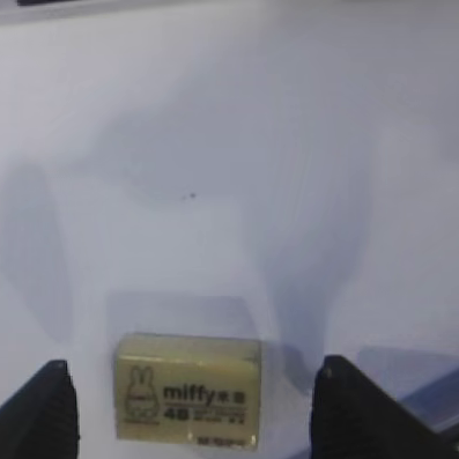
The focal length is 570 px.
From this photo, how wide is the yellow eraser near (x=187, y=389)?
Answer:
Best guess: 3.2 centimetres.
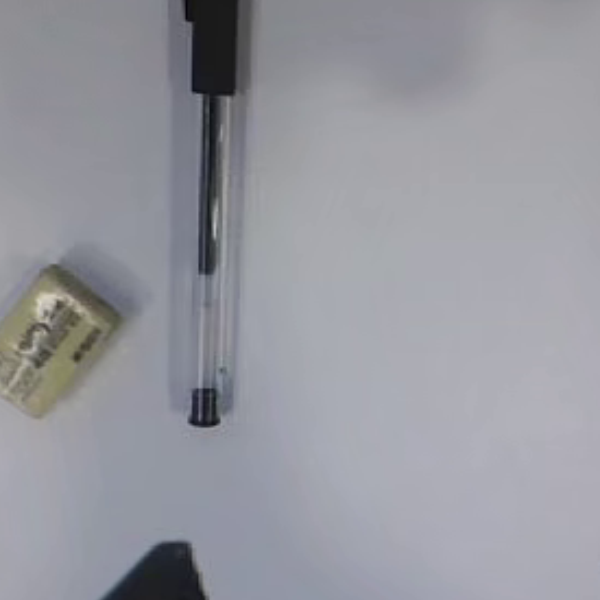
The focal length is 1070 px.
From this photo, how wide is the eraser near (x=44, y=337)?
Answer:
Best guess: 2.4 centimetres.
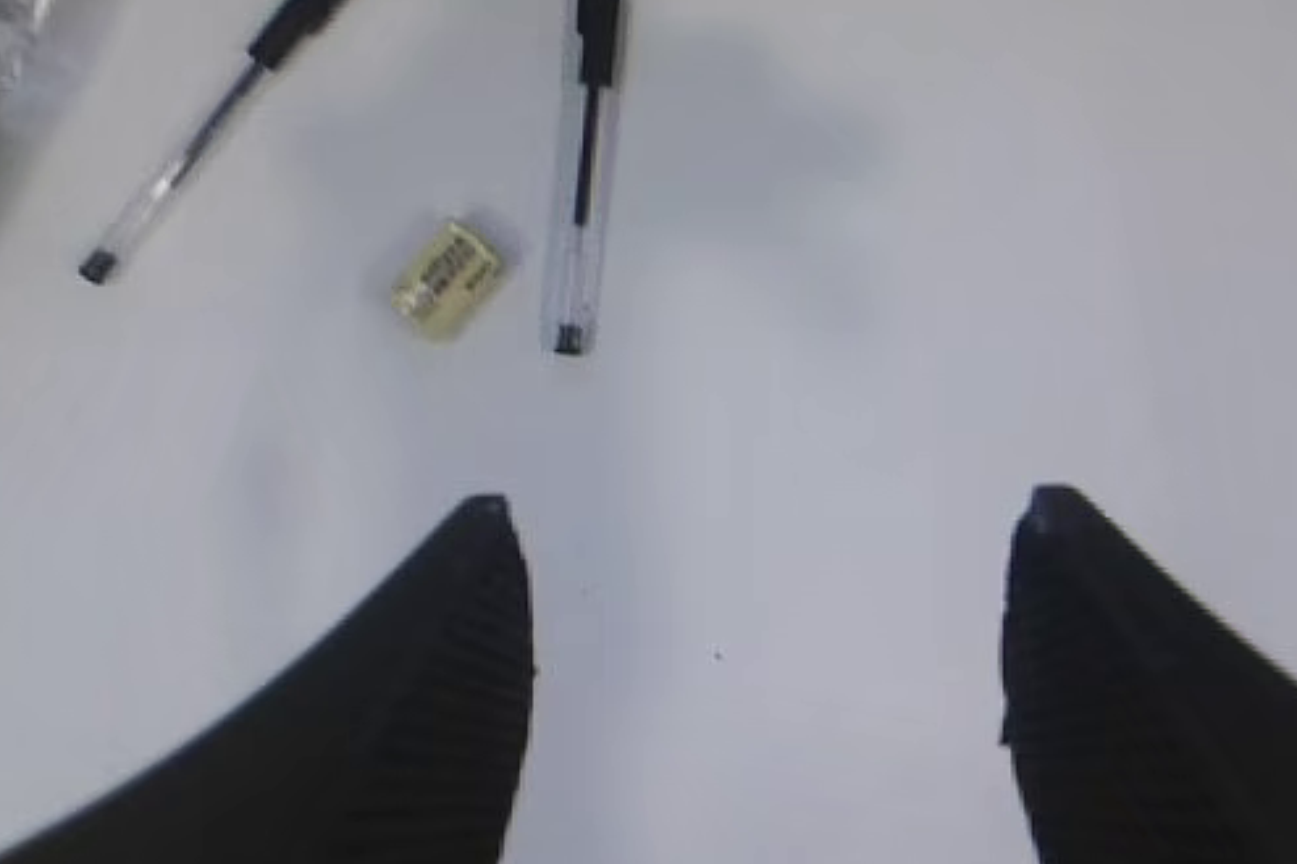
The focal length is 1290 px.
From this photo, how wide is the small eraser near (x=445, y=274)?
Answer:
Best guess: 2.3 centimetres.
